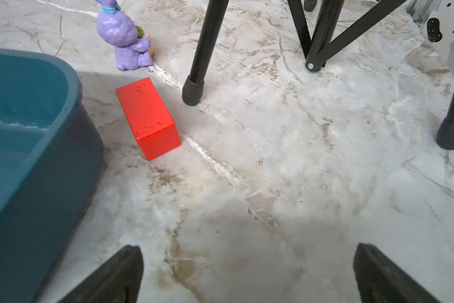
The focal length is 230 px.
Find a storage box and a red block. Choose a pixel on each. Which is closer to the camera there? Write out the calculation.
Storage box: pixel (37, 188), depth ≈ 10.7 cm
Red block: pixel (148, 115), depth ≈ 17.0 cm
Comparison: 10.7 < 17.0
Closer: storage box
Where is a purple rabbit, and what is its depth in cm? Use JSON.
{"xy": [121, 28], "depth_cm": 20.7}
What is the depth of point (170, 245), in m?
0.144
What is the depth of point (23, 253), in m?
0.106
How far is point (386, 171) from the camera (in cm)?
18.3
